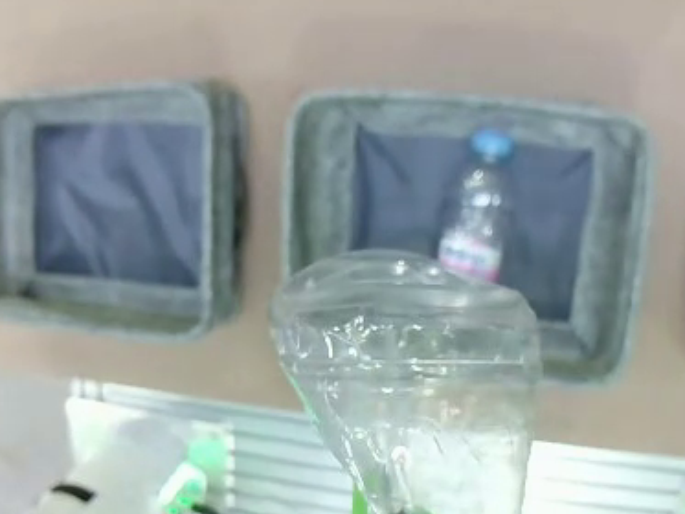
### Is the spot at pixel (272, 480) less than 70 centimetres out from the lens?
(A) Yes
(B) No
B

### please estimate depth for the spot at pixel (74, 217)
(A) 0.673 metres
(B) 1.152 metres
A

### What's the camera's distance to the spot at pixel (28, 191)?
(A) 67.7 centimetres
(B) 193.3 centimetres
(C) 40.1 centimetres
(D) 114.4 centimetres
A

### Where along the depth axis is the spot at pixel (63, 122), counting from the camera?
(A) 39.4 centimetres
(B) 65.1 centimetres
B

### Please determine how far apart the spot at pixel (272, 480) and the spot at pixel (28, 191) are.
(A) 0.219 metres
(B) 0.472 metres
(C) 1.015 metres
B

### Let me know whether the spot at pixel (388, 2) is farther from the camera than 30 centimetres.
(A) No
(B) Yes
B

